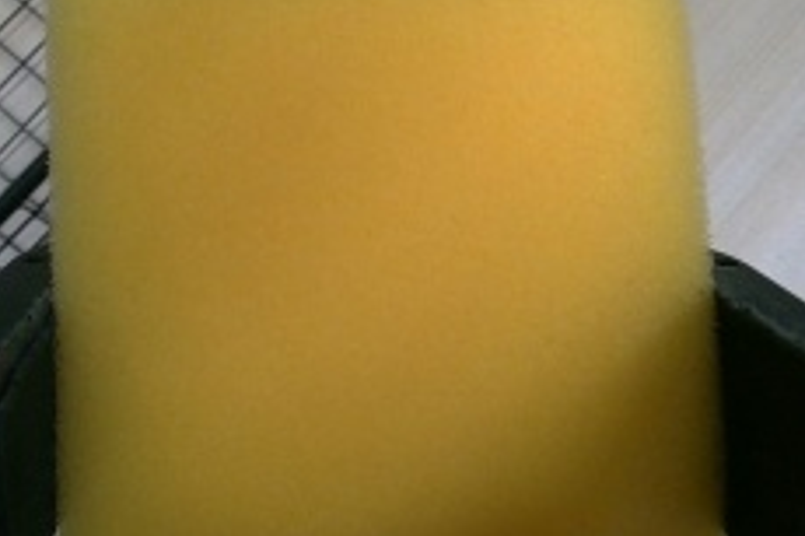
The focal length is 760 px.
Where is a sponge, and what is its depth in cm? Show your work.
Position in the image: (372, 285)
Opposite edges: (58, 300), (709, 283)
Size in the image = sqrt((709 - 58)^2 + (300 - 283)^2) = 651 px
Actual size ≈ 6.4 cm
Depth = focal length * actual size / size in the image = 760 * 6.4 / 651 = 7.5 cm
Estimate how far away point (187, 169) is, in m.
0.069
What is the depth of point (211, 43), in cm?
6.9
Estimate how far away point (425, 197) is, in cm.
6.9
